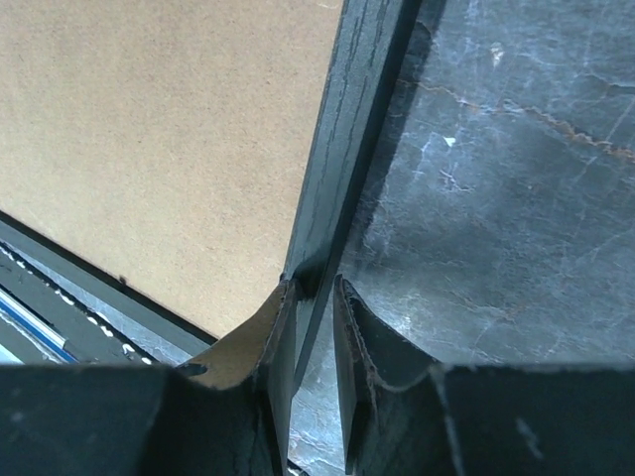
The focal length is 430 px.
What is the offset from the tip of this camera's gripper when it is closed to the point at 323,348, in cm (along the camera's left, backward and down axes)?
(-0.4, -3.1, 2.9)

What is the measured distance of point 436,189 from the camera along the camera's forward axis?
0.128m

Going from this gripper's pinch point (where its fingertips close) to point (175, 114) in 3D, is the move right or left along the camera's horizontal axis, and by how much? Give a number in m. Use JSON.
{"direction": "left", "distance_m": 0.048}

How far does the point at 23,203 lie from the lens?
0.719ft

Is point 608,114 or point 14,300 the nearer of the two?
point 608,114

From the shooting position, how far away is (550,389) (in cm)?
3.2

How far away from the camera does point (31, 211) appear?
0.219 meters

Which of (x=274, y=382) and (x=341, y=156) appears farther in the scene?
(x=341, y=156)

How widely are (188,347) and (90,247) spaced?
0.224ft

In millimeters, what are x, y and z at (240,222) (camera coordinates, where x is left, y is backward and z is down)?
(28, -158, -6)

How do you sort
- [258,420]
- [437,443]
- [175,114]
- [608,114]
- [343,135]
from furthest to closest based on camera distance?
[175,114] → [343,135] → [608,114] → [258,420] → [437,443]

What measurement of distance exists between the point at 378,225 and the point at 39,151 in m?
0.158

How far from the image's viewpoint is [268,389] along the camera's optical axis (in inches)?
2.76

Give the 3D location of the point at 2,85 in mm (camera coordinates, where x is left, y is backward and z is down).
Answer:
(135, -183, -65)

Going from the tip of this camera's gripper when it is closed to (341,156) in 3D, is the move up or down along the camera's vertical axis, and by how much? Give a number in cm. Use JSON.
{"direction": "up", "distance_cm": 4.1}

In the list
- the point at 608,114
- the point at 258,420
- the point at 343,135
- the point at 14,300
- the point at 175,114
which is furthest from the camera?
the point at 14,300

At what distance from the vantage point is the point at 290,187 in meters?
0.142

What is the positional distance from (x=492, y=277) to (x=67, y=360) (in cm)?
29.6

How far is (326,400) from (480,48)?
155 millimetres

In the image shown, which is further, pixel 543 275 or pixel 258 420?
pixel 543 275

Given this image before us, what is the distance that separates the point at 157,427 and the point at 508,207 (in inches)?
4.43

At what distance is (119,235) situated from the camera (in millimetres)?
194

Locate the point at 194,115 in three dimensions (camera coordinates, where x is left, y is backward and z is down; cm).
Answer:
(4.1, -14.4, -4.1)

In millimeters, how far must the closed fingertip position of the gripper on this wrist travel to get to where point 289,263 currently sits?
13

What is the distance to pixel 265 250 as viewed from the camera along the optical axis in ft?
0.524

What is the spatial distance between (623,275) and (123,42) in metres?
0.168

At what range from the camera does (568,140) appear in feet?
0.351
